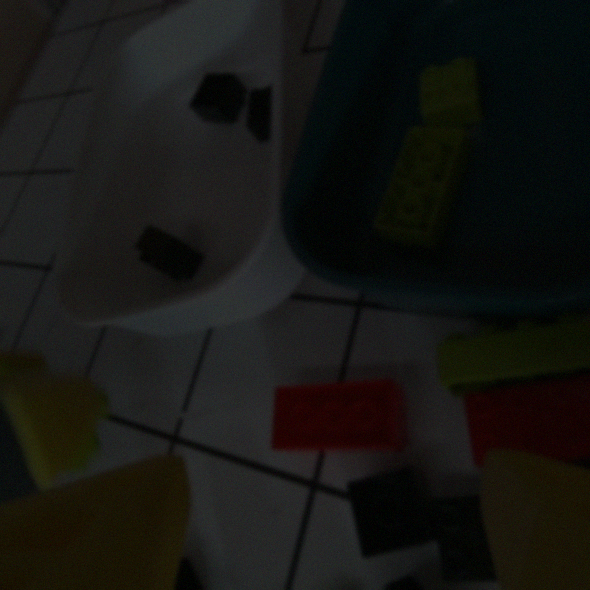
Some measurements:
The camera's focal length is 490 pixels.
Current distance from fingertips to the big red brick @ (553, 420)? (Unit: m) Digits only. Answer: 0.138
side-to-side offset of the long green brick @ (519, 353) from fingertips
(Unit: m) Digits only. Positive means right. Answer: 0.079
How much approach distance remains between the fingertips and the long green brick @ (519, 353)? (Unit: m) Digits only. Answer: 0.101
